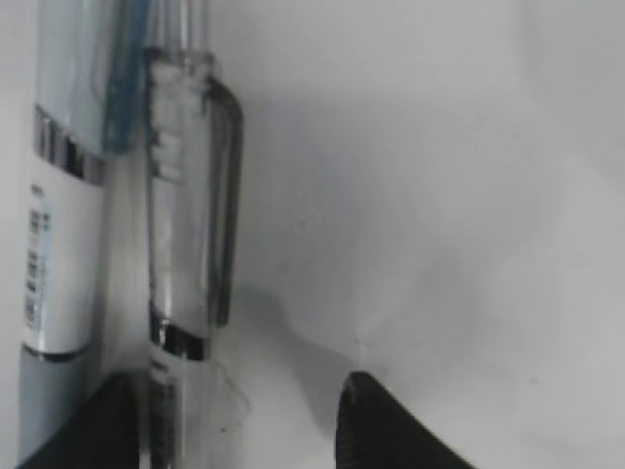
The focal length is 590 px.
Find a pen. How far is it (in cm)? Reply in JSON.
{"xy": [194, 114], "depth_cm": 9.1}
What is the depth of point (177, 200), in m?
0.096
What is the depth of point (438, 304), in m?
0.118
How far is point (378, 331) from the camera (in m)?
0.119
